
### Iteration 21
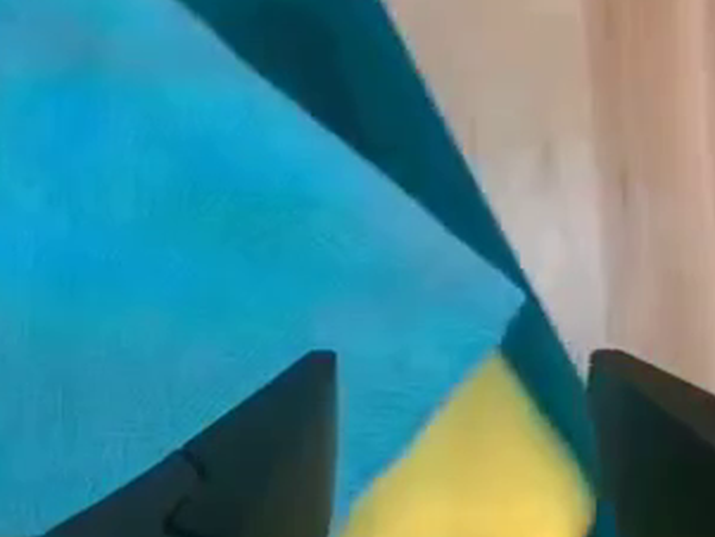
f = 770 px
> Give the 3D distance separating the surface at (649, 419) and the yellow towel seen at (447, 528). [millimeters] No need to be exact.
126 millimetres.
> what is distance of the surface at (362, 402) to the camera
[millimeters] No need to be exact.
191 millimetres.

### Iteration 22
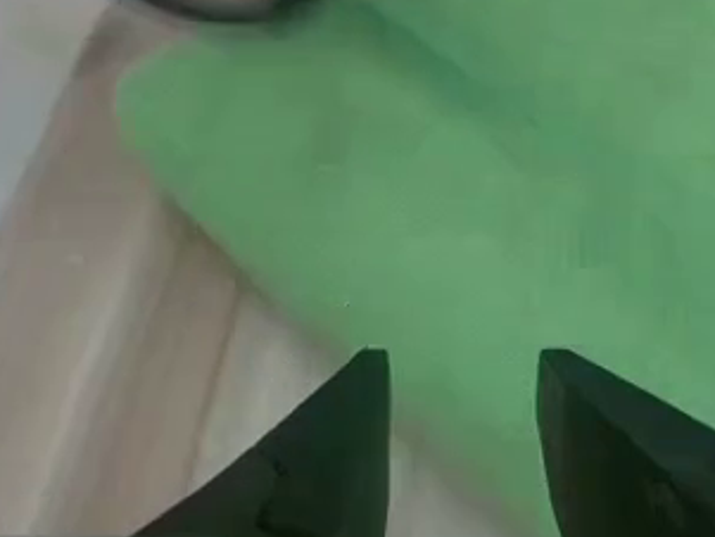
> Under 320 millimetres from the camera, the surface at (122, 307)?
Yes.
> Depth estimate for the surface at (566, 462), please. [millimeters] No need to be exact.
92 millimetres.
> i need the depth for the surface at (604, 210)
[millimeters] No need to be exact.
206 millimetres.

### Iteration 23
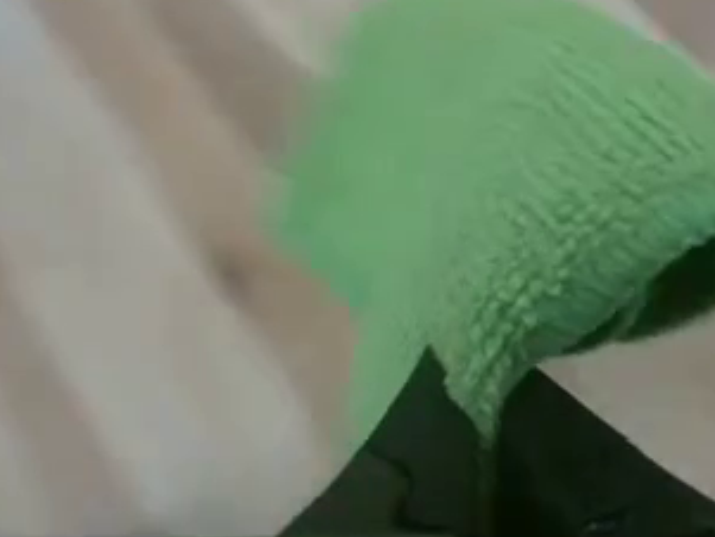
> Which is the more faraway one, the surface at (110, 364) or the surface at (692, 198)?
The surface at (110, 364).
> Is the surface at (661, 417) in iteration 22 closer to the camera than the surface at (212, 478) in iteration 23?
Yes.
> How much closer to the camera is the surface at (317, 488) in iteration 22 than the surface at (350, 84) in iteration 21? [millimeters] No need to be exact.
201 millimetres.
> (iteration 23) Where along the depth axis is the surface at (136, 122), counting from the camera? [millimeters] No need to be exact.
290 millimetres.
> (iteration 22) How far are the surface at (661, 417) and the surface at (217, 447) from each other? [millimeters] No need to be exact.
129 millimetres.
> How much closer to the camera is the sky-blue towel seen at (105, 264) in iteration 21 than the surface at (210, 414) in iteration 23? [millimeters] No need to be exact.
77 millimetres.
